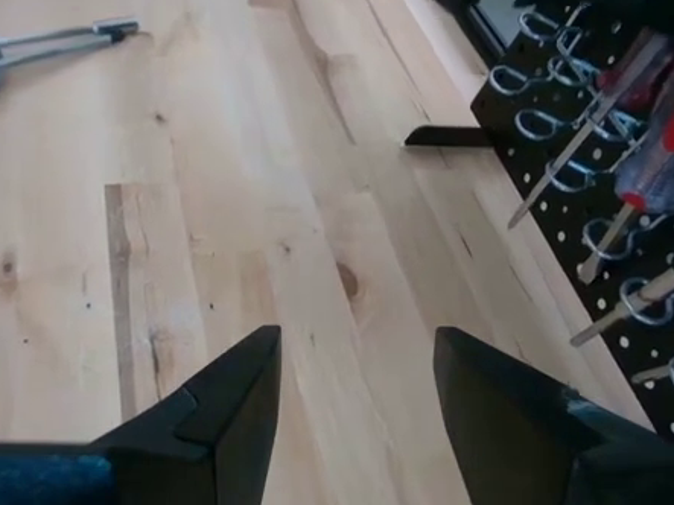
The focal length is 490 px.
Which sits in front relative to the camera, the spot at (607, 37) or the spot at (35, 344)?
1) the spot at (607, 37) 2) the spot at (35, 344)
2
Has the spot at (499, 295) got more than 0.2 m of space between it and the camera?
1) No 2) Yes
2
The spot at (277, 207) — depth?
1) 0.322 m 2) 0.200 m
1
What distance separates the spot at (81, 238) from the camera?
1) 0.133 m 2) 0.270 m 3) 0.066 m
2
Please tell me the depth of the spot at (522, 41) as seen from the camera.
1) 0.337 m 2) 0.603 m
1
